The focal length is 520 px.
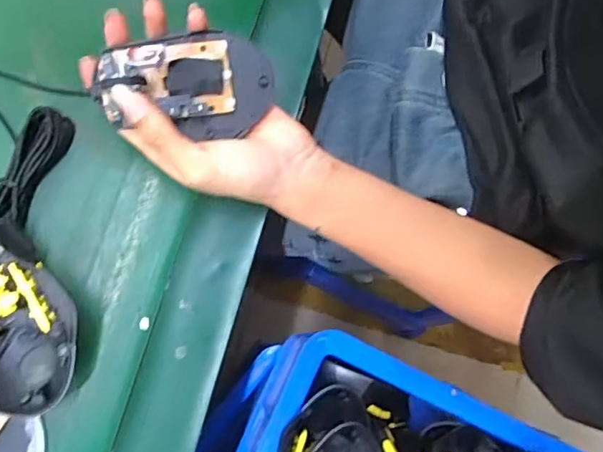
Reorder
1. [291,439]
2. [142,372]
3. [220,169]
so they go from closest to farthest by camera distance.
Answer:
[220,169] → [142,372] → [291,439]

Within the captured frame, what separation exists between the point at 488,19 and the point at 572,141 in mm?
124

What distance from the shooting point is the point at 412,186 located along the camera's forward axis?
1.422 feet

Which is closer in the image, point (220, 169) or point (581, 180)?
point (220, 169)

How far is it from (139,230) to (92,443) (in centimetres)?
14.1

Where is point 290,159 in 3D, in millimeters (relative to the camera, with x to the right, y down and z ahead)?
(-7, -44, 339)

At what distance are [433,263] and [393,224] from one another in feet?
0.130

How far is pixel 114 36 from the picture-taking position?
0.309 m

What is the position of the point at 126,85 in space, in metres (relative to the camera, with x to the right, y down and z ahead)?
(-0.100, -0.080, 0.289)

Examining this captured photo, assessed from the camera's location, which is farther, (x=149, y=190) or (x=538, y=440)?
(x=538, y=440)

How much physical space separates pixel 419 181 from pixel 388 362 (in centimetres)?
15.1

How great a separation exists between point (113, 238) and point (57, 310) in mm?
66

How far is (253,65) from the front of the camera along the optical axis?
0.330 m

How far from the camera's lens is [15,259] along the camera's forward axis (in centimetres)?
29.8

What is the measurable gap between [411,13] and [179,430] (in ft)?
1.365

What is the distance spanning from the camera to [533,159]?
1.283ft

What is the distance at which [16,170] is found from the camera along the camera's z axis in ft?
1.079

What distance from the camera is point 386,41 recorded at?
50.1 centimetres

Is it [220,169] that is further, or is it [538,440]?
[538,440]

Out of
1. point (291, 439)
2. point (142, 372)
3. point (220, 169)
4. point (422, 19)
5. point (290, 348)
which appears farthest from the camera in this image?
point (290, 348)

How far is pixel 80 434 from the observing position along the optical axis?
1.100 feet

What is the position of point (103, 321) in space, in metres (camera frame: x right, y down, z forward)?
(-0.132, 0.064, 0.344)

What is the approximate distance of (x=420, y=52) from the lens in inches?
17.32
